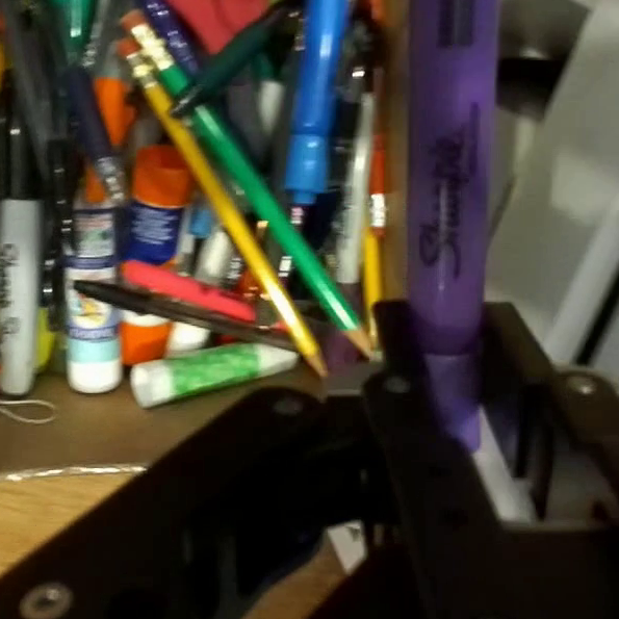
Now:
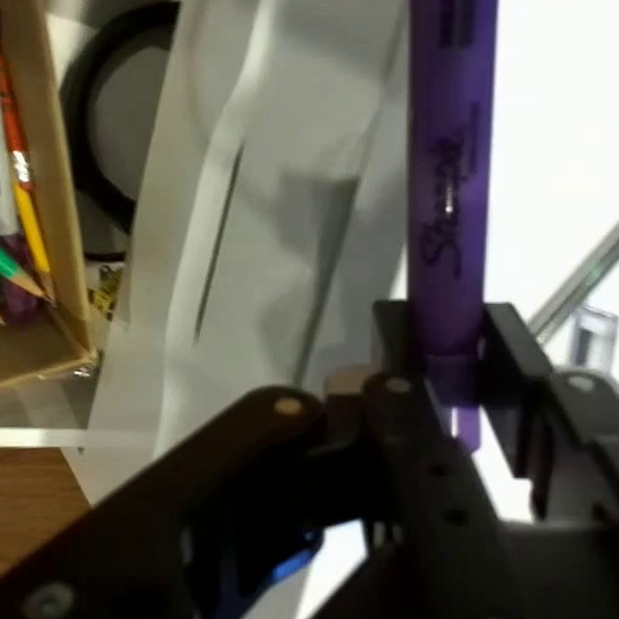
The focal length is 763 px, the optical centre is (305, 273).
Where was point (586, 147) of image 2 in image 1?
out of view
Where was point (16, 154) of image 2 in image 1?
[375, 197]
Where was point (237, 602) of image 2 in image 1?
on the gripper
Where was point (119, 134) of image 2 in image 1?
hidden
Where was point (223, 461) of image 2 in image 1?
on the gripper
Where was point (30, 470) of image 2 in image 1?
hidden
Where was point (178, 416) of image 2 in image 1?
hidden
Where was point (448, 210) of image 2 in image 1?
moved
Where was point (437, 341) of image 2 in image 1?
moved
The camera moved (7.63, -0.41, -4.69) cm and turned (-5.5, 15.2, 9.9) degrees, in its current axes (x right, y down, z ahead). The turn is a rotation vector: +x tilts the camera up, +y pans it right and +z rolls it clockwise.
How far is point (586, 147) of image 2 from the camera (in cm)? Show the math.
In image 1: out of view, so can't triangulate
Estimated depth ≈ 24.6 cm
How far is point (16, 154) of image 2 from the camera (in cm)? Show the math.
In image 1: (375, 197)
Lens distortion: small
With the camera's turn undone = (375, 197) rotated by (5.5, -15.2, -9.9) degrees = (150, 127)
Shift in x = 150 - 16 = 134 px
Pixels from centre = 150 - 305 = -155 px
Depth = (focal length * move right - pixels from centre * move ahead) / shift = (763 * 7.63 - (-155) * (-4.69)) / 134 = (5821.69 - 726.95) / 134 = 5094.74 / 134 = 38.0 cm
